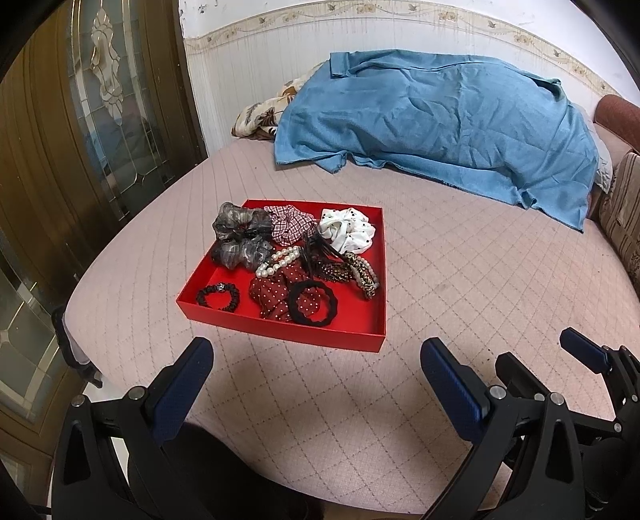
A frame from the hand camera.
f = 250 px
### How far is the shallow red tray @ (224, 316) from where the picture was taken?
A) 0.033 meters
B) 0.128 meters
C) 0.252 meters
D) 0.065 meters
C)

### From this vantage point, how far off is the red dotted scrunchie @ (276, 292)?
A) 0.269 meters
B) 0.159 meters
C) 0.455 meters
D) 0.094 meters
A)

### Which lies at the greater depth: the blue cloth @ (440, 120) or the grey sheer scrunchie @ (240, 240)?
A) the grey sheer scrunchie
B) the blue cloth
B)

